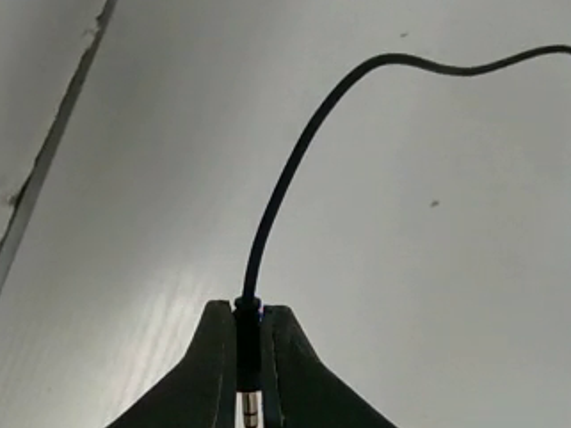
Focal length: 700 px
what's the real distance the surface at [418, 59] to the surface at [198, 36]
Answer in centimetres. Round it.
approximately 12 centimetres
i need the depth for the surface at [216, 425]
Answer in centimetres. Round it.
approximately 8 centimetres
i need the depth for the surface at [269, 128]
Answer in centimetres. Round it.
approximately 38 centimetres
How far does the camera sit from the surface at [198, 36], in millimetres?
approximately 370 millimetres
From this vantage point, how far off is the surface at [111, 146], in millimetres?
approximately 364 millimetres
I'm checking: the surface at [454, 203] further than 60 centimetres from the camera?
nope
